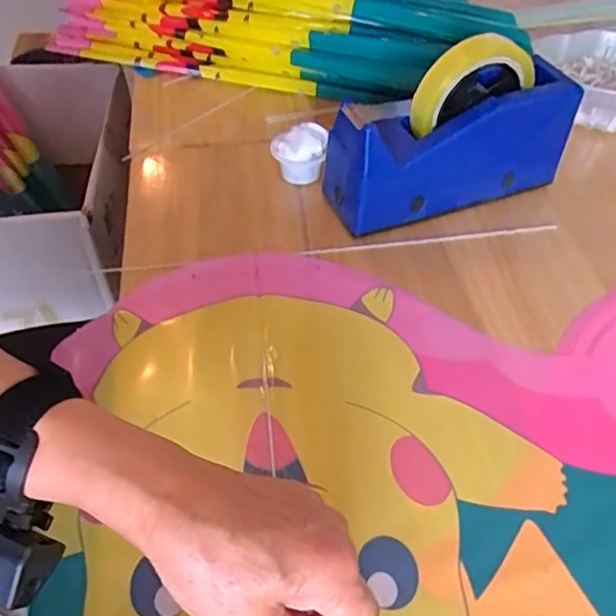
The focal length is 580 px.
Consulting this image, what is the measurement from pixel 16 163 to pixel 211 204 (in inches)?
19.77

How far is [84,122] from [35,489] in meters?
0.82

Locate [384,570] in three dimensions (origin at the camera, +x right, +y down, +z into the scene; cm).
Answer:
(4.1, 14.2, 31.1)

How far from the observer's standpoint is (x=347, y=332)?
0.42m

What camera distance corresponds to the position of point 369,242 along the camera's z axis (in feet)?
1.57

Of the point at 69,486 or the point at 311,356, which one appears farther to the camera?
the point at 311,356

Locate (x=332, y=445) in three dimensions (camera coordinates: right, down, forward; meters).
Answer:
(0.015, 0.086, 0.363)

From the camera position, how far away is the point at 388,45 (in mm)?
597

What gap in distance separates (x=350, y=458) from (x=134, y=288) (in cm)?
21.3

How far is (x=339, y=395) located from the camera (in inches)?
15.11

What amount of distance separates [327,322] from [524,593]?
209mm

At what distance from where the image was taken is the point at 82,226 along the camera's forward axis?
2.180ft

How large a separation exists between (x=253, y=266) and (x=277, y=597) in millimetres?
268

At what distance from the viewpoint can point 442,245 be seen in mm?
483

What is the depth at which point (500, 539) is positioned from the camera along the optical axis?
0.33 meters

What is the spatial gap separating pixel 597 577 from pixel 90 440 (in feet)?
0.90

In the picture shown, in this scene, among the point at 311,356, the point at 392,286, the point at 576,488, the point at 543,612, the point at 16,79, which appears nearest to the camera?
the point at 543,612

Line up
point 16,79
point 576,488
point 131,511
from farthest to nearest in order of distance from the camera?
1. point 16,79
2. point 576,488
3. point 131,511

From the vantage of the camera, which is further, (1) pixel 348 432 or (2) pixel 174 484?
(1) pixel 348 432

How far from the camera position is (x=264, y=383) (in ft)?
1.27

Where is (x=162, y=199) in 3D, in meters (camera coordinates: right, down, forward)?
(-0.136, -0.102, 0.537)

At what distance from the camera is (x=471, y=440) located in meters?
0.36

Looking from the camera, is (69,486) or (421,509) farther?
(421,509)
